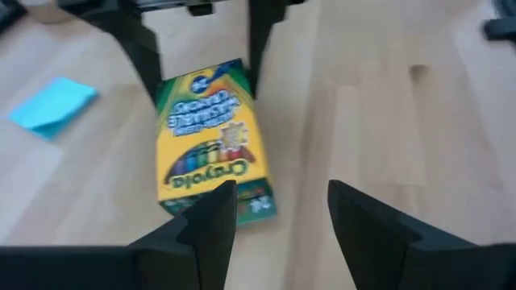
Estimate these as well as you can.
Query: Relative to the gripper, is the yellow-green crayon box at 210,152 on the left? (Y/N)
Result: Y.
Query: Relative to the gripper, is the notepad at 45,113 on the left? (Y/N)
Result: Y.
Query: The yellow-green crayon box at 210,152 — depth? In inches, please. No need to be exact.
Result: 6
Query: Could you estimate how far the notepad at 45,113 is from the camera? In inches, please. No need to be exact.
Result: 11
